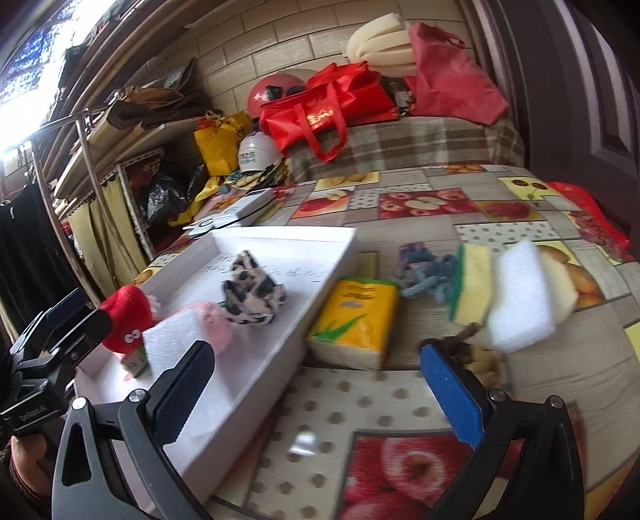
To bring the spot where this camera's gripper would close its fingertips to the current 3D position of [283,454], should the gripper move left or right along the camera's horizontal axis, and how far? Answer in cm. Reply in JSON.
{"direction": "left", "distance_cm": 2.2}

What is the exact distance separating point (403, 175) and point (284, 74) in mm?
632

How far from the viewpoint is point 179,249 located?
45.5 centimetres

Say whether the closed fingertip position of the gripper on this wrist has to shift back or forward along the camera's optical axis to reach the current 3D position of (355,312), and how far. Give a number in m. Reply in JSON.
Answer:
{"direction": "forward", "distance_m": 0.045}

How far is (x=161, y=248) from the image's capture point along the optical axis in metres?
1.037

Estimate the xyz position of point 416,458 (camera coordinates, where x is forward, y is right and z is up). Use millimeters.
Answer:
(100, 56, -105)

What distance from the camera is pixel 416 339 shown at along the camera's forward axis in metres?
0.173

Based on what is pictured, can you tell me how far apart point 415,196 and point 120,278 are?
1596 mm

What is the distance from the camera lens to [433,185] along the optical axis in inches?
16.86

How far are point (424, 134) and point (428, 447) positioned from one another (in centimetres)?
69.9

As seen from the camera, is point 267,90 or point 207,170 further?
point 207,170

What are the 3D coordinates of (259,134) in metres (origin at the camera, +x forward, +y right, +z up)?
(0.799, -0.215, 0.508)

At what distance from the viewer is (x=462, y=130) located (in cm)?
49.8

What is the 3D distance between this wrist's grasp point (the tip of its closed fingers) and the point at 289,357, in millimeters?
41

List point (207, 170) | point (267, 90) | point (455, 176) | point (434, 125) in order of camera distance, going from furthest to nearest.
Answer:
1. point (207, 170)
2. point (267, 90)
3. point (434, 125)
4. point (455, 176)

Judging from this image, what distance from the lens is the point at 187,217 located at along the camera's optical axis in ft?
3.334

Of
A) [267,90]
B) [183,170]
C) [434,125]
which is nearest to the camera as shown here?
[434,125]

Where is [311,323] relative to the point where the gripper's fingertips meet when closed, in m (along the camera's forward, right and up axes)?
(0.048, -0.005, -0.002)

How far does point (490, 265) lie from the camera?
0.523 ft

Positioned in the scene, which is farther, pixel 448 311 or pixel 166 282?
pixel 166 282

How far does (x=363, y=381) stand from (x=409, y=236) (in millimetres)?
199

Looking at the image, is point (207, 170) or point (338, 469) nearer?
point (338, 469)

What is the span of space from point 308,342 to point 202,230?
0.421 meters

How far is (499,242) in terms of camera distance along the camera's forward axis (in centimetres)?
23.7

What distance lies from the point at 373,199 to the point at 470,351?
0.345 m

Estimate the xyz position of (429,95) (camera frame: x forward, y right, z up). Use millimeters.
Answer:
(498, 306, 481)

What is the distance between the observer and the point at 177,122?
68.6 cm
